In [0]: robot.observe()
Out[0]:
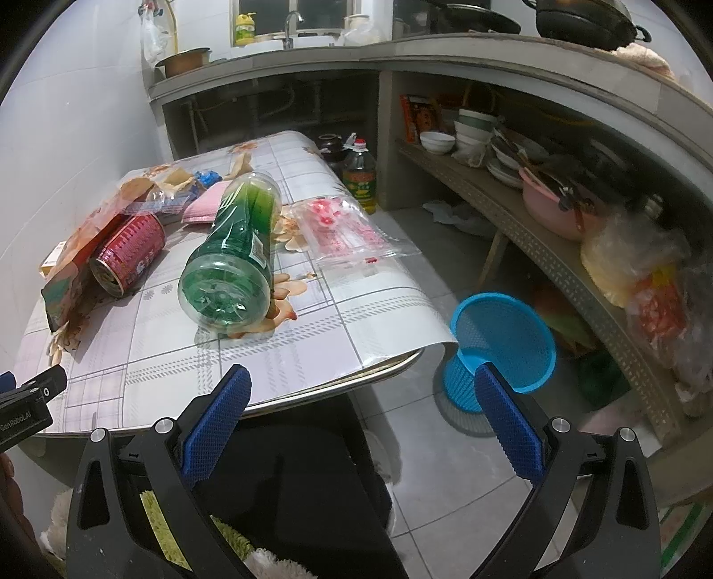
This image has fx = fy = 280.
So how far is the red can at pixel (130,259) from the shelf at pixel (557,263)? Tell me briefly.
About 69.3 cm, straight-line.
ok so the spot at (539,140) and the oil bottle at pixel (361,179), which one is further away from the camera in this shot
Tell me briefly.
I think the oil bottle at pixel (361,179).
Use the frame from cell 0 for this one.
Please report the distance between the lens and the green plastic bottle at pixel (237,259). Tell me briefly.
Looks like 16.6 cm.
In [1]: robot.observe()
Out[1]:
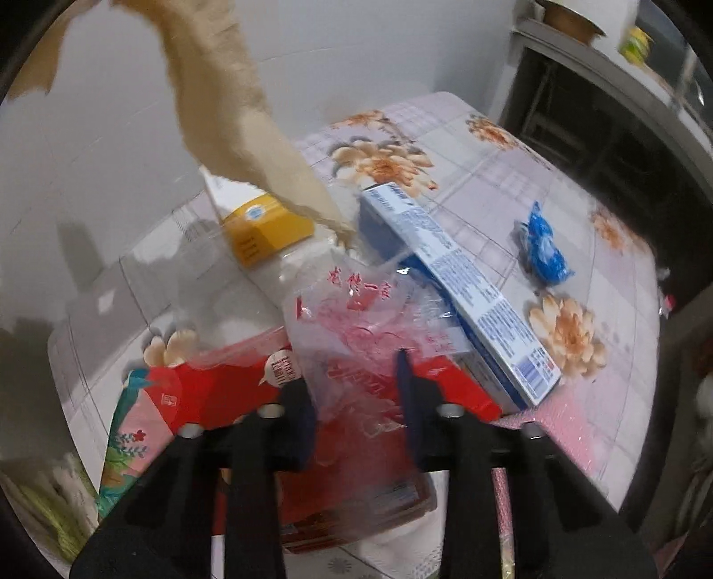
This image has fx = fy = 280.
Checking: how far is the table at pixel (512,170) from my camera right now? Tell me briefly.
Its depth is about 33.6 cm.
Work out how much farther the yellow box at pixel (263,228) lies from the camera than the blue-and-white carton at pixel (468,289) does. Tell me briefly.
That's about 3.4 cm.
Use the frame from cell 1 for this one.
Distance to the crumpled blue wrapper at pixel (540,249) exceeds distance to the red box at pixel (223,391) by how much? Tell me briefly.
Close to 7.1 cm.
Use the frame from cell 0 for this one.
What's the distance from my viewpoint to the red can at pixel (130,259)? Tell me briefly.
It's roughly 20.5 cm from the lens.
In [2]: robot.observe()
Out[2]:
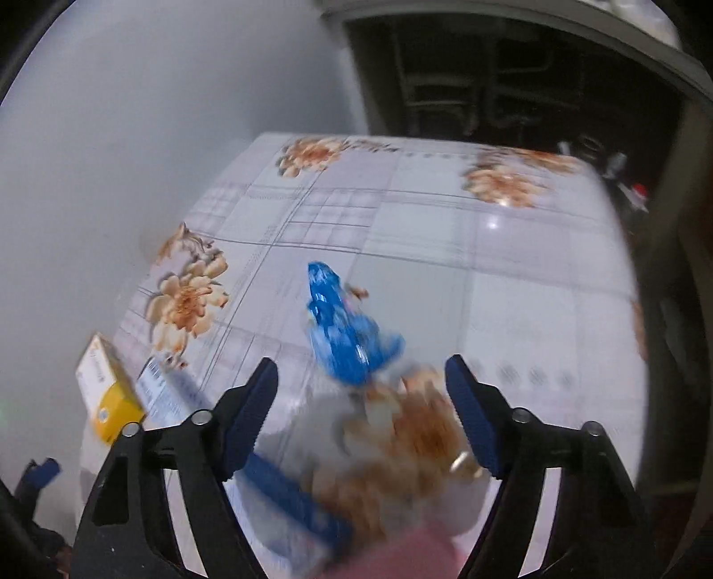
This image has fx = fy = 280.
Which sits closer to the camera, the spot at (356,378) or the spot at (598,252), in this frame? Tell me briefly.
I'd say the spot at (356,378).
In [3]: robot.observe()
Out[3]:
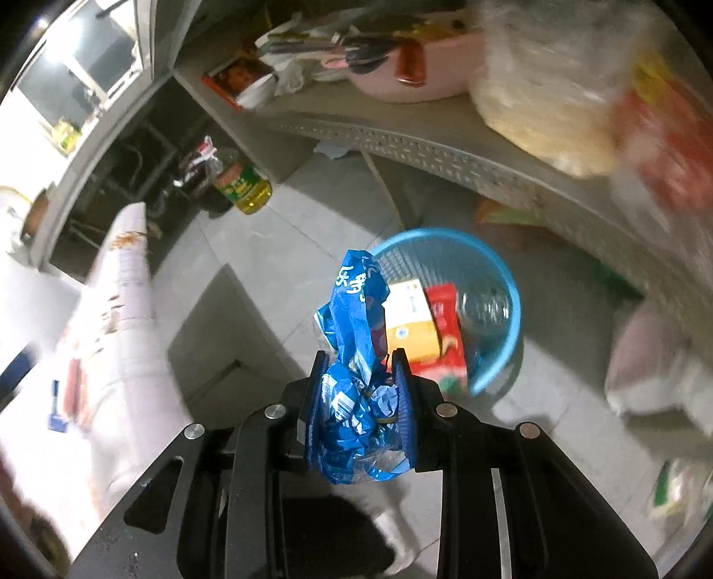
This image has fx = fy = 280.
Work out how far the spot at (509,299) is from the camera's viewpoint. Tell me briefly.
It's about 29.7 cm away.
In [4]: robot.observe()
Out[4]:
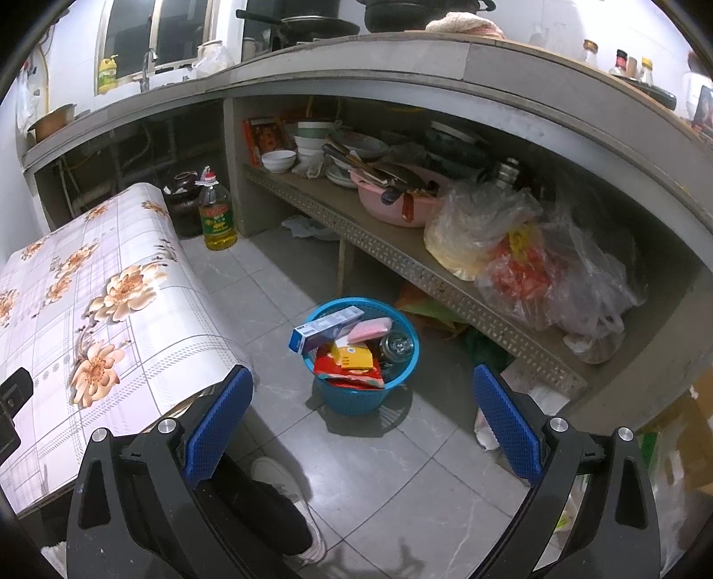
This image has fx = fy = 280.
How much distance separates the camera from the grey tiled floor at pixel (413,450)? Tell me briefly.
I'd say 58.0 cm.
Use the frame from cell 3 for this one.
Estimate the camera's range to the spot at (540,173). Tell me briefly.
Estimated at 18.6 cm.
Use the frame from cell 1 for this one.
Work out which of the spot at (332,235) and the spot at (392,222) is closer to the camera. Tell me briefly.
The spot at (392,222).
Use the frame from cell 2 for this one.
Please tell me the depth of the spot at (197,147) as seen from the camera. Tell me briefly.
Roughly 33.1 cm.
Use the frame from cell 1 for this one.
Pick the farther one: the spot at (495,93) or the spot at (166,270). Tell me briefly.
It would be the spot at (495,93).
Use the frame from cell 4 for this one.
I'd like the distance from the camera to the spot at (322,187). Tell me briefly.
That's 76.2 cm.
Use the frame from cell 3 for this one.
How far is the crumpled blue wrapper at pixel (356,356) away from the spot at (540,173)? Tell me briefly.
Close to 22.0 cm.
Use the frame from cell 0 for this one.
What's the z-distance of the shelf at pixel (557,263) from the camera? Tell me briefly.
About 46.4 cm.
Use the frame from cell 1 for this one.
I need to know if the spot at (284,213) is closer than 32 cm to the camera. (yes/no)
Yes.
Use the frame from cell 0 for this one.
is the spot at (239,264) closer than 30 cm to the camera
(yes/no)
Yes.
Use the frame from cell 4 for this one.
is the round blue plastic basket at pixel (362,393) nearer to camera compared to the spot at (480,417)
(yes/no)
Yes.
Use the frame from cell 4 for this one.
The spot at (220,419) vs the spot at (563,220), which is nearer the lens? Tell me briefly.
It looks like the spot at (220,419) is nearer.
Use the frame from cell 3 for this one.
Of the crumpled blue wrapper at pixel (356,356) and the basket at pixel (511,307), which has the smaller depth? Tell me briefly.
The crumpled blue wrapper, it seems.
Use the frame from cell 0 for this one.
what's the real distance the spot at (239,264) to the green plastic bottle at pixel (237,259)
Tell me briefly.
Roughly 0.4 cm in a straight line.
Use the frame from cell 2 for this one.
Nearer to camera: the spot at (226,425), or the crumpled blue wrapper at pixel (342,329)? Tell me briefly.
I'd say the spot at (226,425).
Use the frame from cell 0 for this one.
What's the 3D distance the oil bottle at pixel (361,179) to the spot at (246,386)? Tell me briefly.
They're about 110.5 cm apart.
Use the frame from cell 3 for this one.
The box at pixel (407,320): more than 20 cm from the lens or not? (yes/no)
Yes.
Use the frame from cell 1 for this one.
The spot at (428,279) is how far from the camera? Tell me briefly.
It's roughly 16.7 cm from the lens.
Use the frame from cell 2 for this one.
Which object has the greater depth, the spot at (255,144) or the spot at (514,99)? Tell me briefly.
I'd go with the spot at (514,99).
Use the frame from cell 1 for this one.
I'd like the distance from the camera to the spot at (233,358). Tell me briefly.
16.3 cm from the camera.
